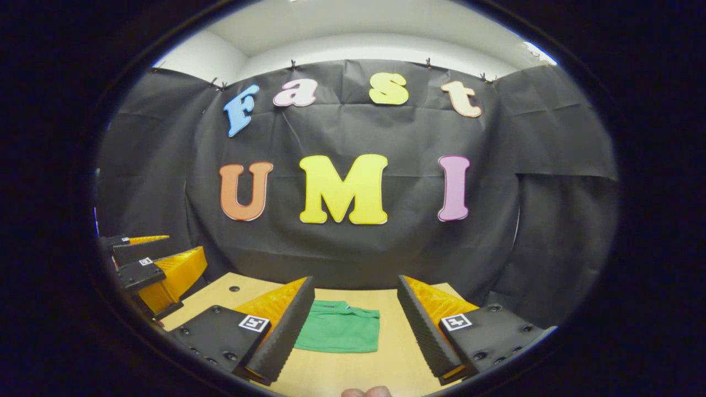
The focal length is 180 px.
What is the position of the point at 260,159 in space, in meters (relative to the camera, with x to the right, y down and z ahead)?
(-0.415, -0.223, 0.686)

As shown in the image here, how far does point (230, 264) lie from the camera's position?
0.711 metres

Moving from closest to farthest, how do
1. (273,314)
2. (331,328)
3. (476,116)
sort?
(273,314) < (331,328) < (476,116)

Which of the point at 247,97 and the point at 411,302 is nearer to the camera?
the point at 411,302

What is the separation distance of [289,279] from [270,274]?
100 mm

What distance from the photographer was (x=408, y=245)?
67.7 centimetres

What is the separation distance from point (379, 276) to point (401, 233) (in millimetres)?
235

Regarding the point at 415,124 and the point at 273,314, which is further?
the point at 415,124

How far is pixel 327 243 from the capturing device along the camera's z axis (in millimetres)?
688

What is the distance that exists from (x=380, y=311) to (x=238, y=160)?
0.946 m

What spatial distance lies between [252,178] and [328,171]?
1.132 feet

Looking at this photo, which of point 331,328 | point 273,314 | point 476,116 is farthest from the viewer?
point 476,116

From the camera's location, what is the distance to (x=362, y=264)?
69.2 centimetres

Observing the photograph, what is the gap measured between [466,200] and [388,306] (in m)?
0.588

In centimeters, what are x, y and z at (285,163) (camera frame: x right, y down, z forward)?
(-28.7, -19.0, 69.1)

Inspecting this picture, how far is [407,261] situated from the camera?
687 mm

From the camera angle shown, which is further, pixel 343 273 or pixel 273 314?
pixel 343 273

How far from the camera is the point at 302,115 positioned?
2.230ft

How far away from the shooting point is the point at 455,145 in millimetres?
664

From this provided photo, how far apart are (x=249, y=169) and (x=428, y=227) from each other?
32.50 inches

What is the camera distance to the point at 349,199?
686mm

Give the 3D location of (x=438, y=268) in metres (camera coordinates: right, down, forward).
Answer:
(0.383, 0.335, 0.688)

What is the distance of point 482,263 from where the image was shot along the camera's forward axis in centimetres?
66.9
